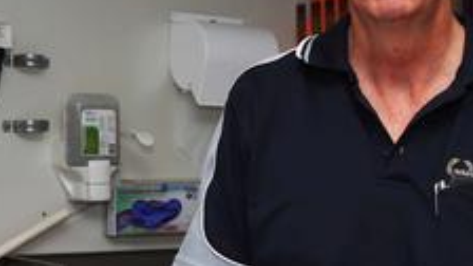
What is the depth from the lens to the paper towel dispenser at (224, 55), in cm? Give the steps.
Opposite edges: (168, 51), (279, 51)
Real size across the view ≈ 30.5 cm
Size in pixels = 279 - 168 = 111 px
Focal length ≈ 1220 px
Depth = focal length * real size / size in pixels = 1220 * 30.5 / 111 = 335.2 cm
